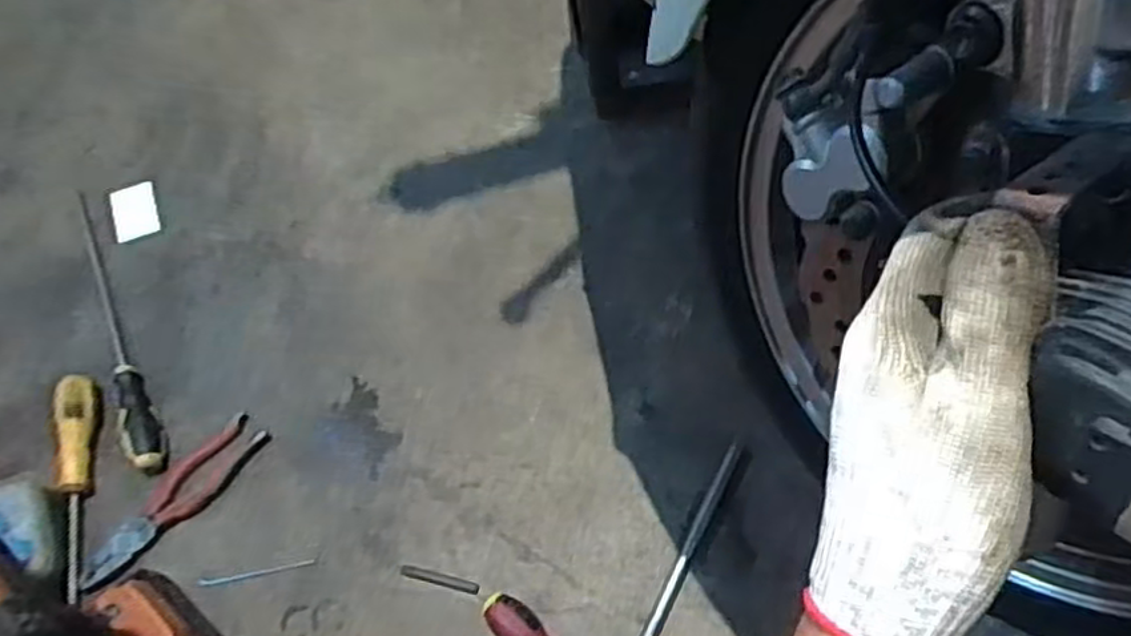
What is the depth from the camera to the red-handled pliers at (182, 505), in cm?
79.5
